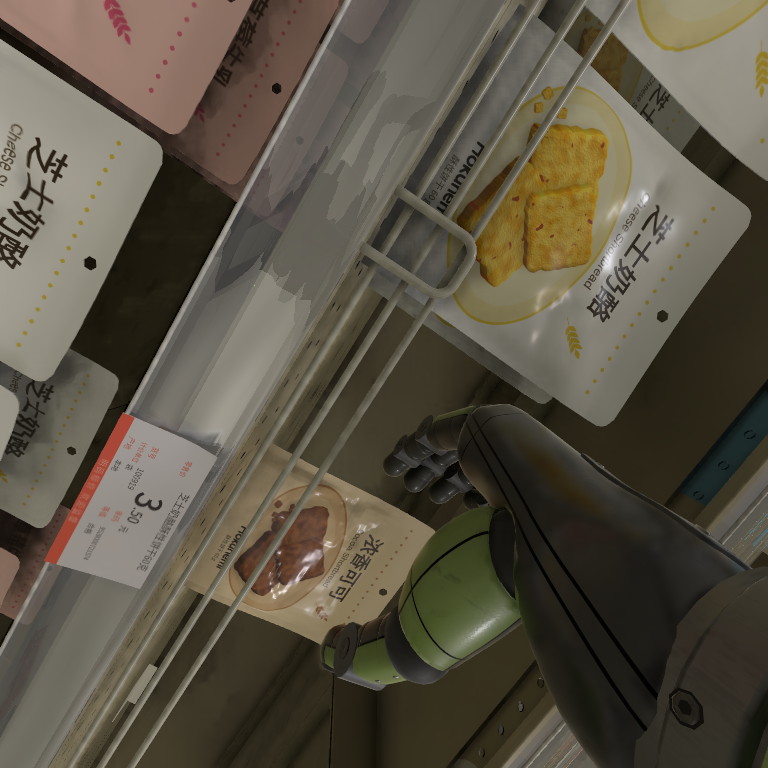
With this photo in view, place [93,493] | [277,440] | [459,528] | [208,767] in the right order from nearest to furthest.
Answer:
[459,528], [93,493], [277,440], [208,767]

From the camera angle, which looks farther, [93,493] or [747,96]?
[747,96]

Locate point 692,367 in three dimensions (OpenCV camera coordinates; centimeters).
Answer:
(20.4, -1.1, 23.0)

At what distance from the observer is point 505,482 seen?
0.319 feet

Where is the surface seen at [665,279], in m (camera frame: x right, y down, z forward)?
(0.136, -0.050, 0.167)

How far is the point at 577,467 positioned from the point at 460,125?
0.124 metres

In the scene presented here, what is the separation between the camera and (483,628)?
3.43 inches

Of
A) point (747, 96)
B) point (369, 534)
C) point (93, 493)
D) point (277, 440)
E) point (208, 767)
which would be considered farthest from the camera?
point (208, 767)

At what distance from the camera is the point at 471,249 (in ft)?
0.427

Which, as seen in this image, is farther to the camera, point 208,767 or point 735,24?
point 208,767

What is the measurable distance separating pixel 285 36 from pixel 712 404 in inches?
12.94

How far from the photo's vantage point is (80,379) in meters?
0.217

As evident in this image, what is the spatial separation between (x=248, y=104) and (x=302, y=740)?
631 millimetres

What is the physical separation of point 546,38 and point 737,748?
214 mm

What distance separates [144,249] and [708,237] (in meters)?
0.473

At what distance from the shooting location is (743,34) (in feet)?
0.475

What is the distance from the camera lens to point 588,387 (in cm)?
17.0

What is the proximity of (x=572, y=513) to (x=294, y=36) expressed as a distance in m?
0.278

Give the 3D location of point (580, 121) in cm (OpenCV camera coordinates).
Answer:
(8.2, -11.0, 14.5)

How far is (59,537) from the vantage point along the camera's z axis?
5.23 inches

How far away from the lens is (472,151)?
0.140 meters

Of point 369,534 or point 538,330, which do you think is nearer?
point 538,330

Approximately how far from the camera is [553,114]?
126mm
